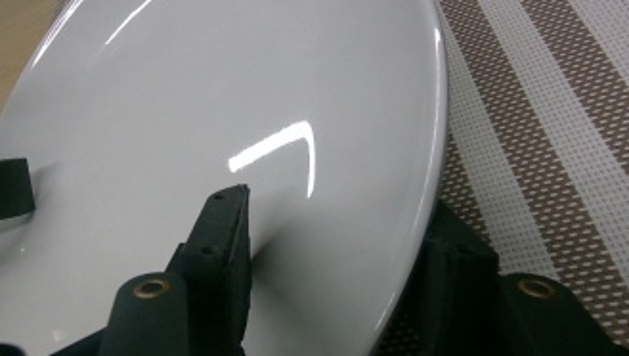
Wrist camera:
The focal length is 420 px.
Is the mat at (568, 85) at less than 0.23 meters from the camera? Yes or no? yes
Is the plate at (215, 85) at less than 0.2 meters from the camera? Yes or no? yes
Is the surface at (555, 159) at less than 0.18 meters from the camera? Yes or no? yes
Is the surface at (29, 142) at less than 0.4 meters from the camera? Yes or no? yes
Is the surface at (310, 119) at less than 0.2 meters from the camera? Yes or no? yes
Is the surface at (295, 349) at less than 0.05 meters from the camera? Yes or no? no
